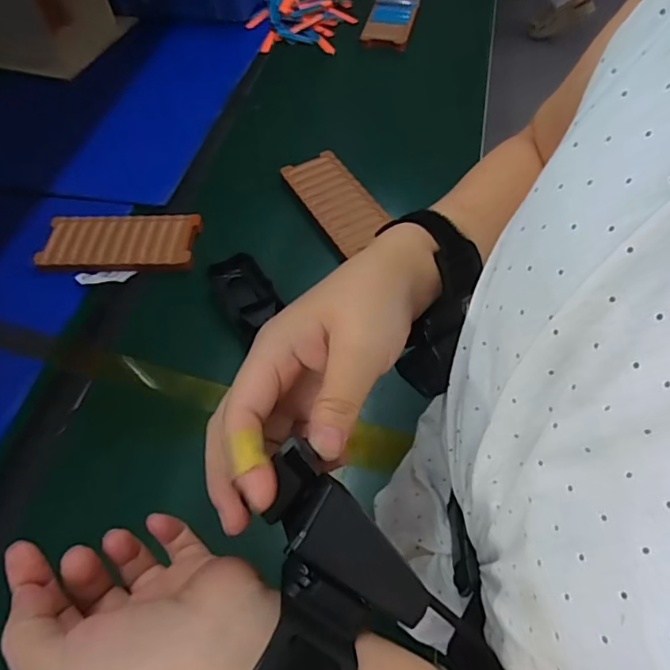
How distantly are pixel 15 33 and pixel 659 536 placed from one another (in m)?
1.17

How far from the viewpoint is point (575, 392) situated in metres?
0.19

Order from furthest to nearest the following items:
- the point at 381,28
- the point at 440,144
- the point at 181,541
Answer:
the point at 440,144, the point at 381,28, the point at 181,541

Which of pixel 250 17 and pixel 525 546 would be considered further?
pixel 250 17

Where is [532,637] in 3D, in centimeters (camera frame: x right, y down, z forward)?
(7.5, 11.4, 20.4)

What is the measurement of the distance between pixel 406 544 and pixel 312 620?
0.16 metres

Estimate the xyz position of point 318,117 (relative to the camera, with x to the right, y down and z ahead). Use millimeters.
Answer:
(-46, -627, 1513)

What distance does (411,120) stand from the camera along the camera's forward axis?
176.4 cm

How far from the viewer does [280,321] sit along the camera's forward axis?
25.0 cm

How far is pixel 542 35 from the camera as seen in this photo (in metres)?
2.14

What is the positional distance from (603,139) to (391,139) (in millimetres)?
1691

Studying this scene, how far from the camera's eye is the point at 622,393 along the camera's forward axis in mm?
173

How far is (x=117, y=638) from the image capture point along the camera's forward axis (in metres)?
0.20

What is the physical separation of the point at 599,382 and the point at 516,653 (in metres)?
0.13

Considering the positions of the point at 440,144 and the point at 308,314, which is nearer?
the point at 308,314

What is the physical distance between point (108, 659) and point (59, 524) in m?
0.35

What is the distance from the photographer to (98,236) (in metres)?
0.62

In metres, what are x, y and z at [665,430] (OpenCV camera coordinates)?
(0.100, 0.029, 0.159)

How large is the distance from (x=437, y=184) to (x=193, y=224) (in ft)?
5.19

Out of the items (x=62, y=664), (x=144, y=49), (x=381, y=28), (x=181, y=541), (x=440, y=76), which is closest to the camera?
(x=62, y=664)

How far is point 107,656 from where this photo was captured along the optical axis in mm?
200

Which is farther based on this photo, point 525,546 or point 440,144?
point 440,144

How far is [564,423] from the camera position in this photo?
194 mm
